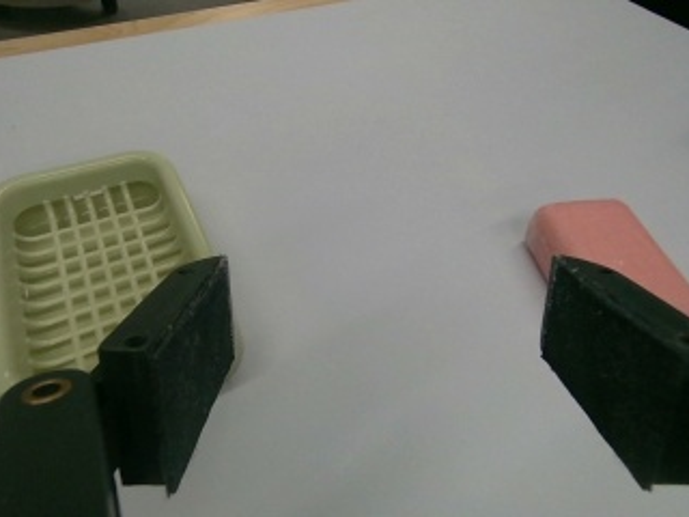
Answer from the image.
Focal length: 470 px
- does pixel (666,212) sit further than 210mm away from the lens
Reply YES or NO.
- YES
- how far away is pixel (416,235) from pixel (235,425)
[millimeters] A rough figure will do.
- ~135mm
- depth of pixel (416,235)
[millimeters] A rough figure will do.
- ~256mm
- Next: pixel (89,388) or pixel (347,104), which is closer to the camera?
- pixel (89,388)
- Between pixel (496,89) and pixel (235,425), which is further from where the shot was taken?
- pixel (496,89)
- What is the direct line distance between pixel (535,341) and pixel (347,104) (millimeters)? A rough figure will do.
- ~204mm
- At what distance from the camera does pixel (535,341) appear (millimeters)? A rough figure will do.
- ~219mm
